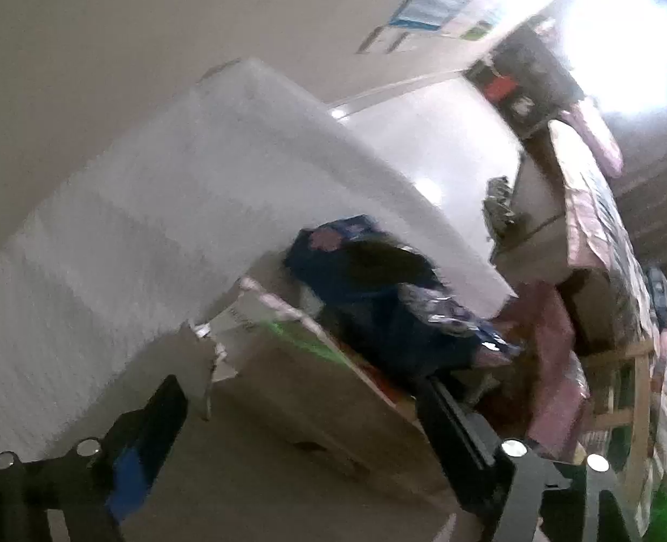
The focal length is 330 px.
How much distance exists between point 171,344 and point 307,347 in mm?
71

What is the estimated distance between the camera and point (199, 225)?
14.6 centimetres

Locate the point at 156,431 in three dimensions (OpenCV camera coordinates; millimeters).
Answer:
(-48, 44, 74)

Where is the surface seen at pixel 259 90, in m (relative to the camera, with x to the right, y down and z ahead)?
(-0.048, -0.124, 0.198)

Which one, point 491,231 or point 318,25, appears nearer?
point 318,25

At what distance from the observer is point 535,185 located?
1.329 meters

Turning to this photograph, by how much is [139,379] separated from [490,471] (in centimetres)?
12.4

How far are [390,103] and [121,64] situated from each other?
1.166 meters

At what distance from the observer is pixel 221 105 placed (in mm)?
178

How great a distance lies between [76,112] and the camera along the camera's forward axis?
0.769 feet

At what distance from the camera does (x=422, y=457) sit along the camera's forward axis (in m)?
0.110

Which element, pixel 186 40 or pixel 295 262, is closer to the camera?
pixel 295 262

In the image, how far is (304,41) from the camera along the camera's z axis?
0.465 metres

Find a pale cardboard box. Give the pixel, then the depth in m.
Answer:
[303,389], 0.089 m

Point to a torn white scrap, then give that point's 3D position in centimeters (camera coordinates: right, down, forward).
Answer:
(225,369), at (-2.8, 2.5, 7.9)

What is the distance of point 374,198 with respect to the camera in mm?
214

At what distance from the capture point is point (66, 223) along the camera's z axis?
111 millimetres

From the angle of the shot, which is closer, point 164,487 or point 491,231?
point 164,487

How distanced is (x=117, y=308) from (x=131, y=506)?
0.083 meters
